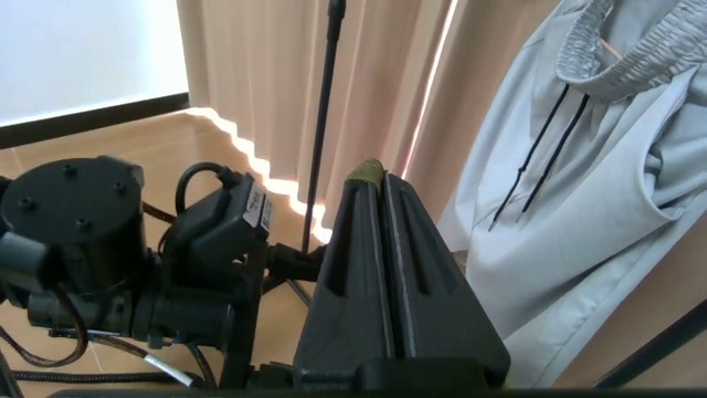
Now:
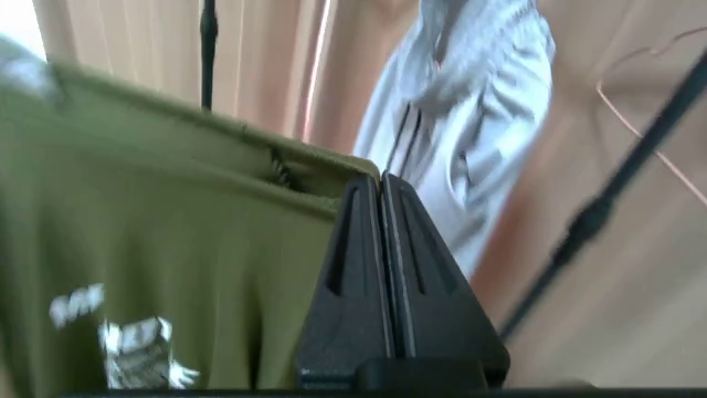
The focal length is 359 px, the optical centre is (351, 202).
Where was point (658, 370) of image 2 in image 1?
out of view
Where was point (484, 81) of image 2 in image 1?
[698, 62]
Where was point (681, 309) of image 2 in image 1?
out of view
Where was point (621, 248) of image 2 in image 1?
out of view
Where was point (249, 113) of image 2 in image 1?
[363, 94]
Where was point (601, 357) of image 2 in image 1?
out of view
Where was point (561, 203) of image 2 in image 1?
out of view
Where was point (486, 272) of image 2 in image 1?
hidden
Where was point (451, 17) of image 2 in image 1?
out of view
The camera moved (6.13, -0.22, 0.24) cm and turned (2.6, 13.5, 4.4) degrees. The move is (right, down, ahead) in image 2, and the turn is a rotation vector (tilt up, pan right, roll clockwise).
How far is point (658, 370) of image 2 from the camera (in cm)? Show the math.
Same point in image 1: out of view, so can't triangulate
Estimated depth ≈ 64.8 cm
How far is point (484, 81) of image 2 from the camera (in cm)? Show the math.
Same point in image 1: (698, 62)
Lens distortion: too large to triangulate
Estimated depth ≈ 30.2 cm
